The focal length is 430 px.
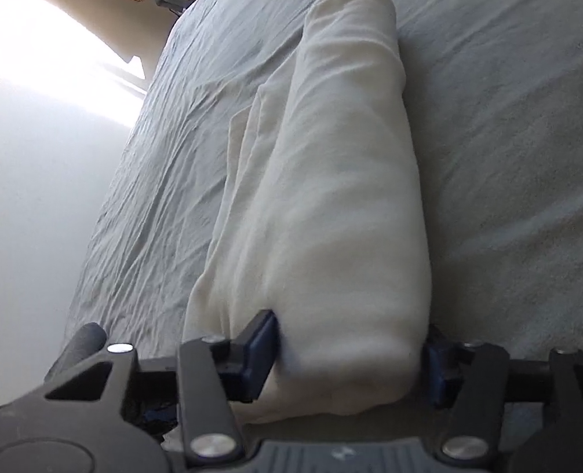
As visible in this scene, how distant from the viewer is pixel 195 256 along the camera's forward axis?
39.0 centimetres

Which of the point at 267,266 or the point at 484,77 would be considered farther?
the point at 484,77

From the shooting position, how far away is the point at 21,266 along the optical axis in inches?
58.20

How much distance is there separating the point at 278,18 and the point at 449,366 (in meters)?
0.50

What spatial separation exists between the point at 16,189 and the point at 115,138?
0.59 meters

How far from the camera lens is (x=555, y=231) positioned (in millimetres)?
124

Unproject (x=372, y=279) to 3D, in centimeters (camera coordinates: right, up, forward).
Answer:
(2.4, -1.3, 12.5)

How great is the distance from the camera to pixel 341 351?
11.7cm

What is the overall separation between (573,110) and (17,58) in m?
2.30

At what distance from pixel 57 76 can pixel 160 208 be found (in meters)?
1.77

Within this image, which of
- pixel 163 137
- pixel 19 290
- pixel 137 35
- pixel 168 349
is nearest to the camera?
pixel 168 349

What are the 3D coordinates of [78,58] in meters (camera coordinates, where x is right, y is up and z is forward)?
(-1.148, 0.909, 1.935)

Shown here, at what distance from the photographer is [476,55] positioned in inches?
7.27

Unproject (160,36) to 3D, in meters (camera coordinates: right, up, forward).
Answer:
(-0.814, 1.182, 2.314)

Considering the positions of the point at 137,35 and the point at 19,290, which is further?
the point at 137,35

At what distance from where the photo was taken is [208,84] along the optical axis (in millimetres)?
627

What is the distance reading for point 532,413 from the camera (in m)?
0.10

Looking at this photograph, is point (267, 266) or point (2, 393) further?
point (2, 393)

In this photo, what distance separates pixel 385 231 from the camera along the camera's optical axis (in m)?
0.13

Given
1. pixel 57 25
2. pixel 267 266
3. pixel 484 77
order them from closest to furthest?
pixel 267 266, pixel 484 77, pixel 57 25

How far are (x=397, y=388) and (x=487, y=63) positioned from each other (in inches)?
6.00

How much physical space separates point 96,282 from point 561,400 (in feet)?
2.89

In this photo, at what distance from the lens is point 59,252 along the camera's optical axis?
1.60 metres
